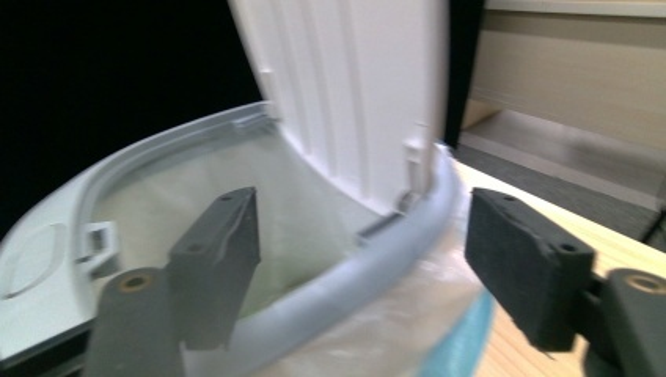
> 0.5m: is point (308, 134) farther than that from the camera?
No.
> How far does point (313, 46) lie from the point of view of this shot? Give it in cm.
17.3cm.
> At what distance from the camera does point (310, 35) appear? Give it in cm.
I'd estimate 17.1cm.
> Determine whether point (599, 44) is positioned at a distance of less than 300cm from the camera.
Yes.
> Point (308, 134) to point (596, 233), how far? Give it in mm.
Around 423mm, point to point.
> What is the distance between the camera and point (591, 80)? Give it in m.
1.332m, roughly.
